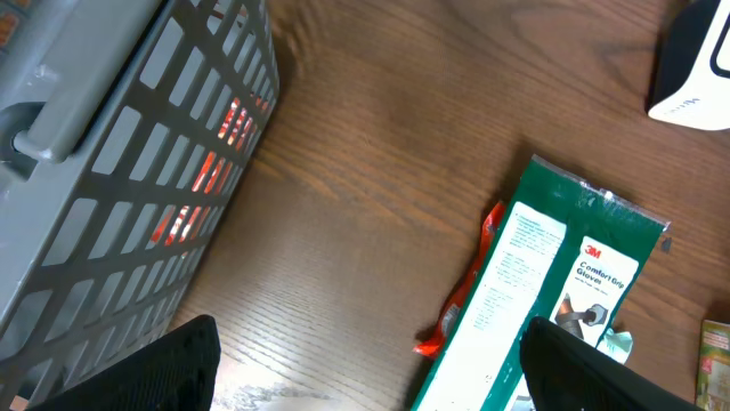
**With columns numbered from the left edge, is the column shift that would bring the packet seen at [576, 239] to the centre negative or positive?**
negative

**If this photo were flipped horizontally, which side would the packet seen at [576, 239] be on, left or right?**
left

